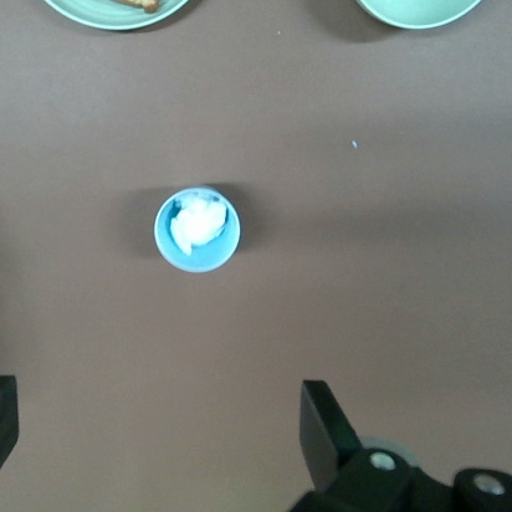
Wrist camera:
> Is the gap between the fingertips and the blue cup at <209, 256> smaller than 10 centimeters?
no
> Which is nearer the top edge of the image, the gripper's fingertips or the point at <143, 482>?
the gripper's fingertips
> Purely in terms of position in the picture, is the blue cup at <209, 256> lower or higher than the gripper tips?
higher
